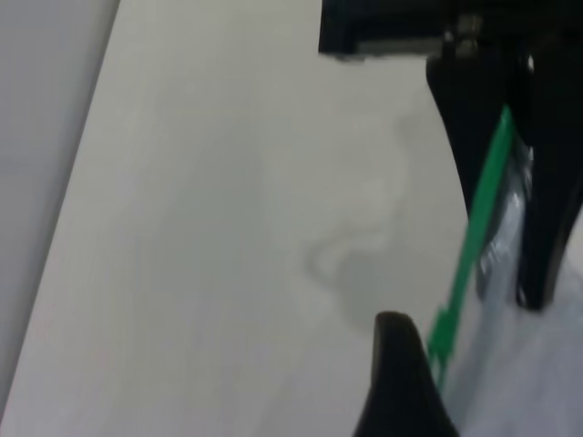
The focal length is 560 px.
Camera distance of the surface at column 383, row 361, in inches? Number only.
4.0
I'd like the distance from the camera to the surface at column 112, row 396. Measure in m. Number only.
0.368
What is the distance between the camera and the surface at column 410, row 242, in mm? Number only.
384
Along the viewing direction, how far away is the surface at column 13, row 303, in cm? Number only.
43.5
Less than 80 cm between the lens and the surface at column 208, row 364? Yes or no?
Yes.
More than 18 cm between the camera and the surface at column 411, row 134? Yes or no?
Yes.
